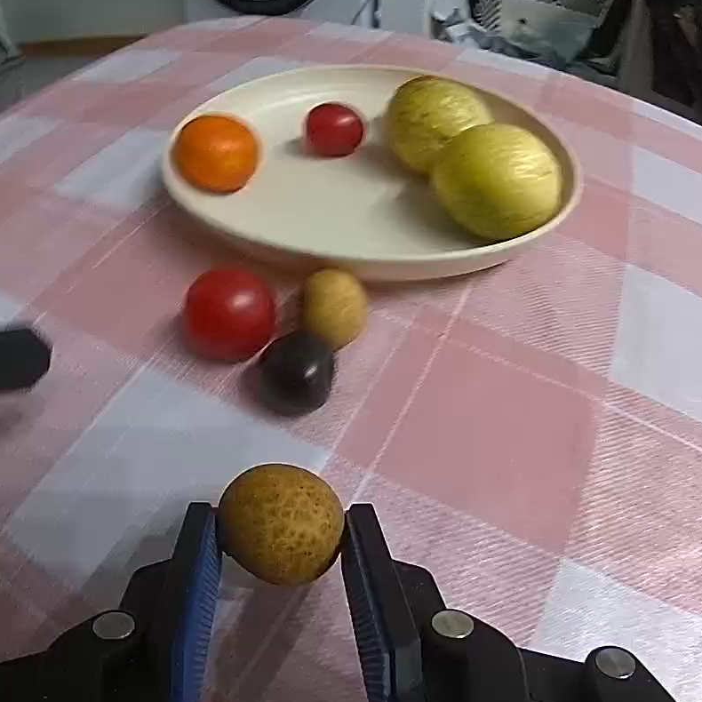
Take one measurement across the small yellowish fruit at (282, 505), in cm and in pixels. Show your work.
True size ≈ 2.6 cm
Edges: (268, 581), (290, 465)
Size in pixels = √((290 - 268)² + (581 - 465)²) = 118 px
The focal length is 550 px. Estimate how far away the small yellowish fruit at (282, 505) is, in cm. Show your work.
Distance = focal length × true size / size in pixels = 550 × 2.6 / 118 = 12.1 cm
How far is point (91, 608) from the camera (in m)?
0.14
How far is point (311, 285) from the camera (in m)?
0.18
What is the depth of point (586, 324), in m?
0.19
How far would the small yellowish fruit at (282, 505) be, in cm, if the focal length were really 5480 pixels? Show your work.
Distance = focal length × true size / size in pixels = 5480 × 2.6 / 118 = 120.7 cm
